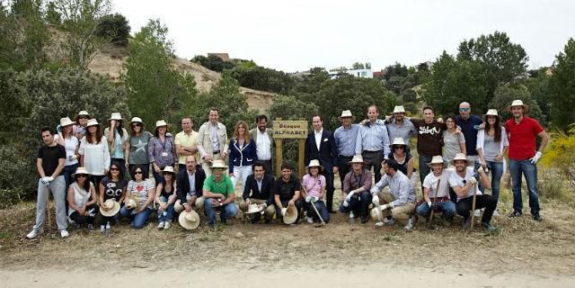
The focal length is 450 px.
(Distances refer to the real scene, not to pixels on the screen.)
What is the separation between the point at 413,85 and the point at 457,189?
232 ft

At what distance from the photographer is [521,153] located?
24.9 ft

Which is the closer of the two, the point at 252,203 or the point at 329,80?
the point at 252,203

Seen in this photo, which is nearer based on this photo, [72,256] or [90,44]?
[72,256]

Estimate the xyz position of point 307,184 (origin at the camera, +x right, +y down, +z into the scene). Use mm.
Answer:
(353, 714, 7832)

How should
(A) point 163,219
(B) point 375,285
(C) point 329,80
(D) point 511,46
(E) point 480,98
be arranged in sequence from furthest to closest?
(D) point 511,46, (E) point 480,98, (C) point 329,80, (A) point 163,219, (B) point 375,285

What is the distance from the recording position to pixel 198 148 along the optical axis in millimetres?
8195

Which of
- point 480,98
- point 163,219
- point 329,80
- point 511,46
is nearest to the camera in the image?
point 163,219

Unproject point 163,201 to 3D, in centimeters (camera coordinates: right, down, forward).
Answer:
(-216, 100, 782)

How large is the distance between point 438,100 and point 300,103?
99.9 ft

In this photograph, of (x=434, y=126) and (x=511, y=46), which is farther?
(x=511, y=46)

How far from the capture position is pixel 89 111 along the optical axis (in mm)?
11898

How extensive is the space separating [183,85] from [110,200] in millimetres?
20960

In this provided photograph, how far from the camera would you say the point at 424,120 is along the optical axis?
7.78m

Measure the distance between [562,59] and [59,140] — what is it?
4406cm

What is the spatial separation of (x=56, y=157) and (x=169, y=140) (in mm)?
1837

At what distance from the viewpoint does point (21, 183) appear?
39.4 ft

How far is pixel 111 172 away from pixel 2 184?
638 cm

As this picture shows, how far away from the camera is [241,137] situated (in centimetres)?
806

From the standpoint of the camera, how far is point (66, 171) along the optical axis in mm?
7625

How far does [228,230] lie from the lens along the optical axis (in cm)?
743

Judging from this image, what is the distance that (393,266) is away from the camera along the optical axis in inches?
224

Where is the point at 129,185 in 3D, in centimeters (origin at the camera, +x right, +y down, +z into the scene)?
(-274, 73, 779)
